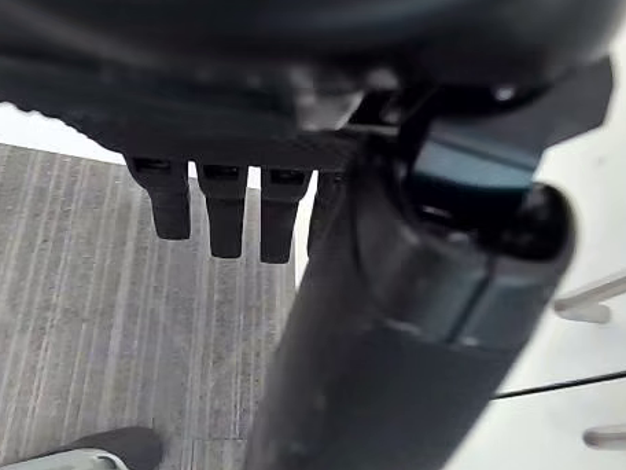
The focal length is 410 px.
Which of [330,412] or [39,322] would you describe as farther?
[39,322]

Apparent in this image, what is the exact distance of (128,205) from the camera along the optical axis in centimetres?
69.3

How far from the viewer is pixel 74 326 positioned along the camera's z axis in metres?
0.58

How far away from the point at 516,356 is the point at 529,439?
9.16 inches

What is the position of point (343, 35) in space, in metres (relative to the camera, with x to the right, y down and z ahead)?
(0.003, -0.022, 0.048)

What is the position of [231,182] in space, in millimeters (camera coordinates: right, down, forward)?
(-24, -15, 121)

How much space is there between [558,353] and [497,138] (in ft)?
0.72

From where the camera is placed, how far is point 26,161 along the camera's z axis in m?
0.65

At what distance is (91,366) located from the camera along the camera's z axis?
563 millimetres

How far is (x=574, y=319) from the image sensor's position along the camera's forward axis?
0.692ft

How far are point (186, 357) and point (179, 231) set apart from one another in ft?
1.75

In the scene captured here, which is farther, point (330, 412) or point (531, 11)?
point (330, 412)

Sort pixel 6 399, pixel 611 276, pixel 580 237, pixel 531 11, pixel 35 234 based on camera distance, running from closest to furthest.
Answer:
pixel 531 11
pixel 611 276
pixel 580 237
pixel 6 399
pixel 35 234

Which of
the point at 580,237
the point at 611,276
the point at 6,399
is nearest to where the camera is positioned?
the point at 611,276

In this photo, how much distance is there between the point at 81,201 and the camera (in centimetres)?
66.2

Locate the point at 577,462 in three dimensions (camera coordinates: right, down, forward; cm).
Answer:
(13.7, 11.8, 21.7)

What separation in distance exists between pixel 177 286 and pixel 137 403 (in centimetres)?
18.8

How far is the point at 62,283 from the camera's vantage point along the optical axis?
593 millimetres

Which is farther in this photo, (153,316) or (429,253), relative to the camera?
(153,316)

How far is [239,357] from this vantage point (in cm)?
66.0

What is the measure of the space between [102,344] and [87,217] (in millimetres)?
209

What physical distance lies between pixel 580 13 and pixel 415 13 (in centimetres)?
1.7

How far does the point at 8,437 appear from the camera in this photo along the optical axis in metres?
0.49
